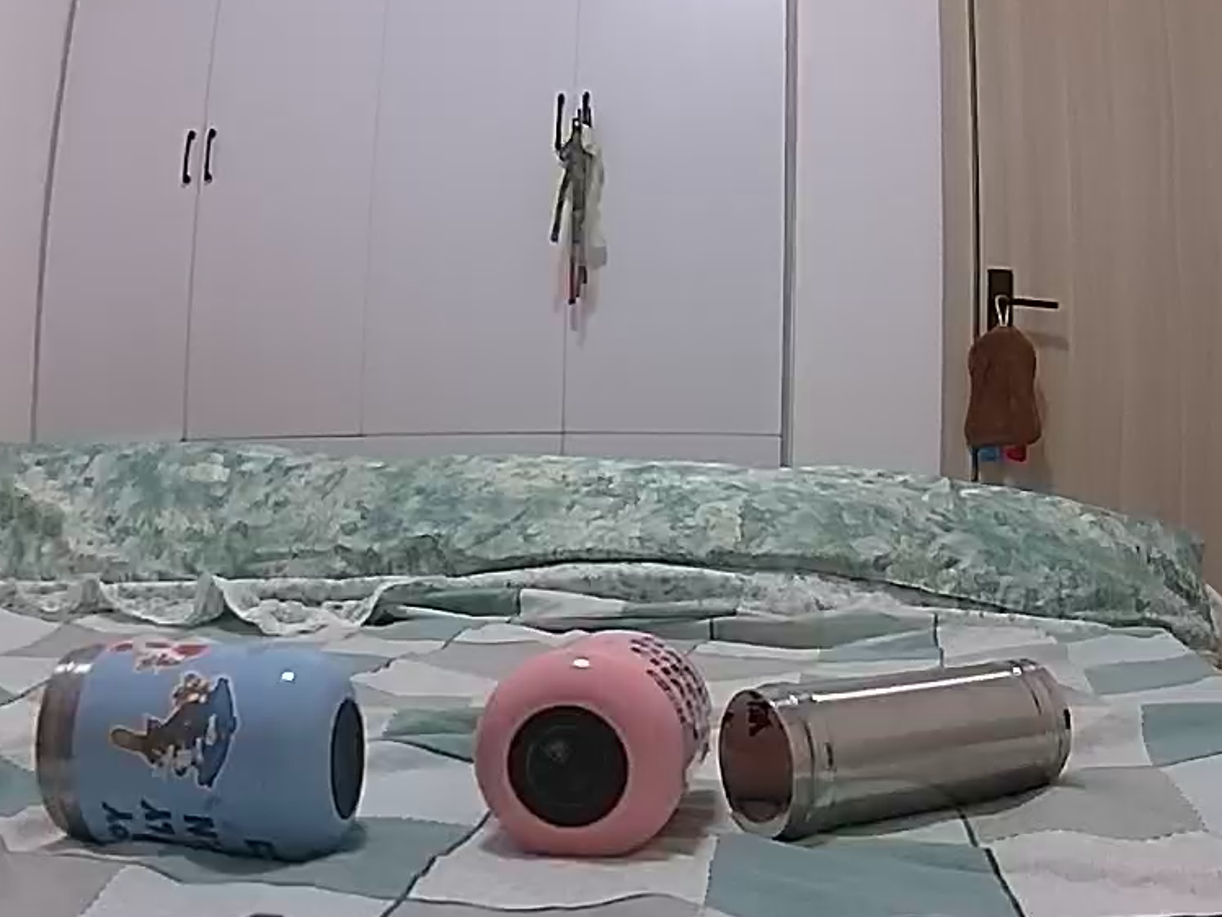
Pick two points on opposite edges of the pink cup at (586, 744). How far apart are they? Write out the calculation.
Physical span ≈ 8.5 cm
Edges: (475, 744), (705, 744)
Span in pixels = 705 − 475 = 230 px
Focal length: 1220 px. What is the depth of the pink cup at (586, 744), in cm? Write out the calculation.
Distance = focal length × physical span / span in pixels = 1220 × 8.5 / 230 = 45.1 cm
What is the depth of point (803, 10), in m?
2.174
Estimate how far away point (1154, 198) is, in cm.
215.8
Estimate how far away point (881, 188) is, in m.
2.204
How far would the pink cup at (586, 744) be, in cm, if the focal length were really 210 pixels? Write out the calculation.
Distance = focal length × physical span / span in pixels = 210 × 8.5 / 230 = 7.8 cm
